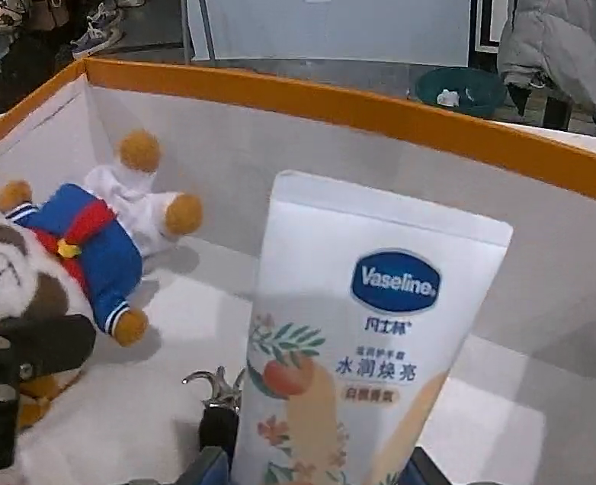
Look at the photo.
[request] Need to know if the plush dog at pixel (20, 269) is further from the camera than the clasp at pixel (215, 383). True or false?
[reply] false
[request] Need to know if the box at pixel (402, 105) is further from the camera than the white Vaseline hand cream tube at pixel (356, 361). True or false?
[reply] true
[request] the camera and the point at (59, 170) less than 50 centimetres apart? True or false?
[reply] true
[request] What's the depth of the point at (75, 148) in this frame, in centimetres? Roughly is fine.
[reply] It's roughly 28 centimetres from the lens.
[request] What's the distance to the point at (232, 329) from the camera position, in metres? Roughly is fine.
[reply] I'd estimate 0.27 metres.
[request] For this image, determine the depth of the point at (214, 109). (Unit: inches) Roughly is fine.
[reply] It's 9 inches away.
